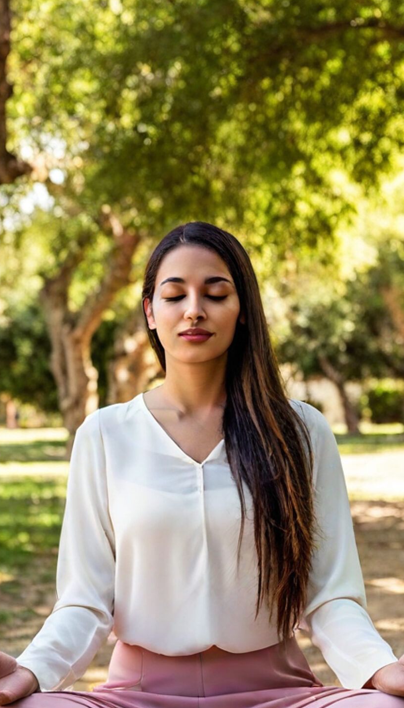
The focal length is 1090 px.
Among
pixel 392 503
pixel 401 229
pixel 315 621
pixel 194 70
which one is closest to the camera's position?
pixel 315 621

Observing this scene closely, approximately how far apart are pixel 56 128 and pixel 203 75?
3.96 meters

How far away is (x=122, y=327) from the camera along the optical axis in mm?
20096

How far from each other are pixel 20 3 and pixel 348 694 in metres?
10.3

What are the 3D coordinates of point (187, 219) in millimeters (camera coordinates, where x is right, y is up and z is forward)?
(-152, 1373, 11120)

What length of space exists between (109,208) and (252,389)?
9.50m

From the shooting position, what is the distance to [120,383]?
1872cm

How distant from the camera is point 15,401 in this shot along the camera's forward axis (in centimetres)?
3703

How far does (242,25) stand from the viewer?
9832mm

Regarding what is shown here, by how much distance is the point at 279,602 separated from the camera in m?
3.13

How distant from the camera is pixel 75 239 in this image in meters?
15.4

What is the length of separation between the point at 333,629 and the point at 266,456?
52 centimetres

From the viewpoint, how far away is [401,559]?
9.76 metres

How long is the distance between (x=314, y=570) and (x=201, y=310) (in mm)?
830

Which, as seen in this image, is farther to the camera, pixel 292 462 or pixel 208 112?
pixel 208 112

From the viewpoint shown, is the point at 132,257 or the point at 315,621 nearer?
the point at 315,621

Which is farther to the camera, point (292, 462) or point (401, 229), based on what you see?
point (401, 229)

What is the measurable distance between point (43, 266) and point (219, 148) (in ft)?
30.9

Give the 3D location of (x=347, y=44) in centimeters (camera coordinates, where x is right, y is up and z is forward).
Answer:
(141, 301, 1052)

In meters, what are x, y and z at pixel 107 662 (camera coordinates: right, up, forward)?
(-0.54, -1.77, 6.31)

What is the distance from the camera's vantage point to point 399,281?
2880cm

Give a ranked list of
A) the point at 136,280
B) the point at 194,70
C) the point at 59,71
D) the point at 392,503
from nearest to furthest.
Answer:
the point at 194,70
the point at 59,71
the point at 392,503
the point at 136,280

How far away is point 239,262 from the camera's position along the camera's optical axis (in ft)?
10.9
